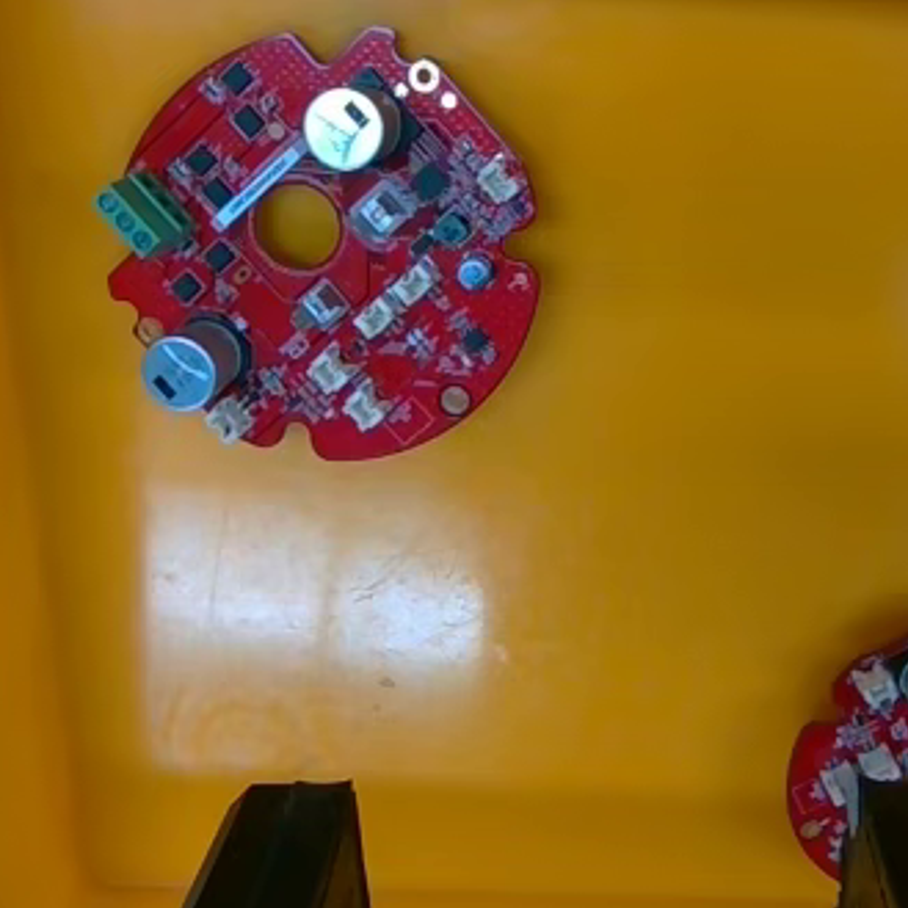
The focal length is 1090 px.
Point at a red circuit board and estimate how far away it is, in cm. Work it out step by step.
Position in the image: (442, 357)
Edges: (188, 84), (469, 411)
Size in the image = √((469 - 188)² + (411 - 84)²) = 431 px
Actual size ≈ 9.0 cm
Distance from the camera = focal length · actual size / size in the image = 1090 · 9.0 / 431 = 22.8 cm
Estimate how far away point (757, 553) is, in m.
0.272
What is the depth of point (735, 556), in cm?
27.2
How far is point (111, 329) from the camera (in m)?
0.246
